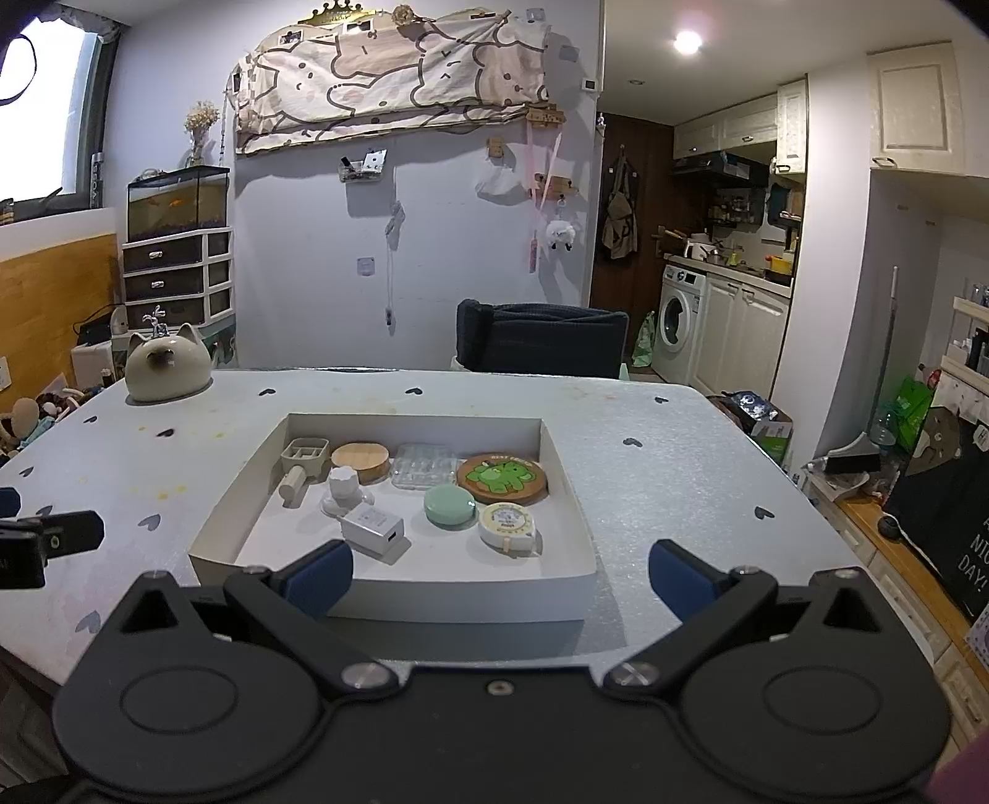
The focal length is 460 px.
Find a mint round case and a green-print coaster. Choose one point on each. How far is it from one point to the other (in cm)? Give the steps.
Mint round case: pixel (450, 506), depth ≈ 43.1 cm
Green-print coaster: pixel (501, 478), depth ≈ 49.5 cm
Difference across the image ≈ 5.2 cm
Depth difference = 49.5 - 43.1 = 6.4 cm
Straight-line distance = √(difference across the image² + depth difference²) = √(5.2² + 6.4²) = 8.2 cm
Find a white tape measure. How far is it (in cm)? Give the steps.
Pixel: (507, 525)
Opposite edges: (478, 531), (536, 528)
Apparent size = √((536 - 478)² + (531 - 528)²) = 58 px
Physical size ≈ 5.2 cm
Depth = focal length × physical size / apparent size = 460 × 5.2 / 58 = 41.2 cm
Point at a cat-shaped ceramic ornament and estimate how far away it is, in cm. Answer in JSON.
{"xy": [167, 365], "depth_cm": 62.7}
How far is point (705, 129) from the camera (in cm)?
240.4
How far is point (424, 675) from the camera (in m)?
0.055
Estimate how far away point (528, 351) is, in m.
0.969
